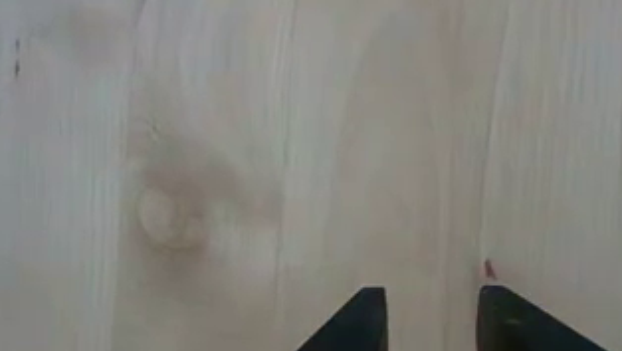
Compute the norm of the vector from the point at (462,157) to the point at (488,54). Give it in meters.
0.031m
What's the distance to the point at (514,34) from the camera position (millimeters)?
182mm
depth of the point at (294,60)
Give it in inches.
7.4in
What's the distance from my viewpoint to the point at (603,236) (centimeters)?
17.2cm
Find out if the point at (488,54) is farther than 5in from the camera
Yes
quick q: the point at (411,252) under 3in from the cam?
No
